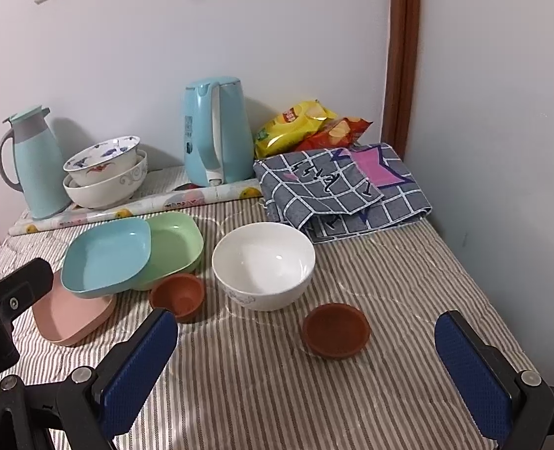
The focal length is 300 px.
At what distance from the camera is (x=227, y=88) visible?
499 mm

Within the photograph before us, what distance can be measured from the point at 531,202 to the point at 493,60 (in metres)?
0.248

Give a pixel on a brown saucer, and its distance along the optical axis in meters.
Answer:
(336, 329), 0.320 meters

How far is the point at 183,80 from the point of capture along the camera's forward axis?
23.26 inches

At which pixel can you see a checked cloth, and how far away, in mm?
(342, 183), 507 mm

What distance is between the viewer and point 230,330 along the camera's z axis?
1.108 feet

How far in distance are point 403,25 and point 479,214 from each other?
1.506 ft

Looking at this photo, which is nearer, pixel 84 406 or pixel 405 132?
pixel 84 406

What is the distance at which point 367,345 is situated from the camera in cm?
31.3

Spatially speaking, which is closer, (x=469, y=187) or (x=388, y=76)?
(x=469, y=187)

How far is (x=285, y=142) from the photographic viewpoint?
23.58 inches

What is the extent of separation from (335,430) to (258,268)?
0.223m

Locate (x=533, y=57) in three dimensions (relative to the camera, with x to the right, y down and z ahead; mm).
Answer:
(366, -250, 270)

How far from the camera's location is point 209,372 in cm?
29.5

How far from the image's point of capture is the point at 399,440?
8.66 inches

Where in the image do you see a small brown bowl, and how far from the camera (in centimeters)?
[177, 293], 37.3 centimeters

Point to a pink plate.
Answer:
[71, 314]

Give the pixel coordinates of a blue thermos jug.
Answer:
(32, 162)

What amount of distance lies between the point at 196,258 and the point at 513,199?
1.652 feet

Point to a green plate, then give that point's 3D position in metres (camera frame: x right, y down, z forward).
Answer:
(175, 241), at (-0.164, 0.026, 0.469)

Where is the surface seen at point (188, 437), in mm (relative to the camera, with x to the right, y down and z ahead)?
(-93, 207, 236)

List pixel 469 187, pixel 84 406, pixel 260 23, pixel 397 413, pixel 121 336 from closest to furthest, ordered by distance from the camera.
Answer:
pixel 84 406 < pixel 397 413 < pixel 121 336 < pixel 469 187 < pixel 260 23

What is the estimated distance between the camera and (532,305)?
13.96 inches
